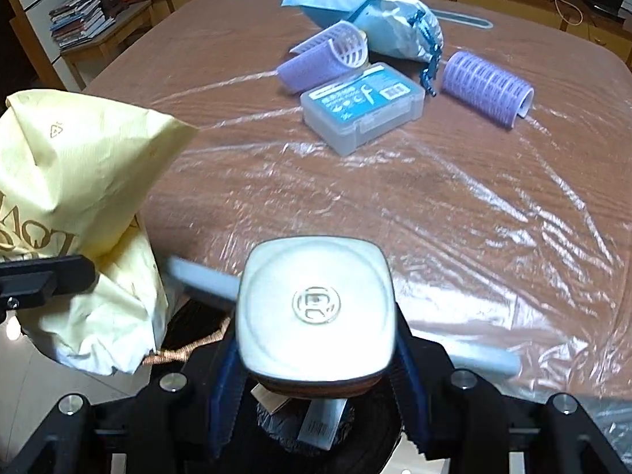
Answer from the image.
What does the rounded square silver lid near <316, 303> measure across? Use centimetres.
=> 4 cm
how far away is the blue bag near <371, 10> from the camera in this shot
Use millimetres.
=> 245 mm
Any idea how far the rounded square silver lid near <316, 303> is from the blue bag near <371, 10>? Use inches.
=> 10 in
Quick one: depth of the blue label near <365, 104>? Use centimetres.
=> 23 cm
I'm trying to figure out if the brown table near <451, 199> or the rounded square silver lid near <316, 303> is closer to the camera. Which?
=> The rounded square silver lid
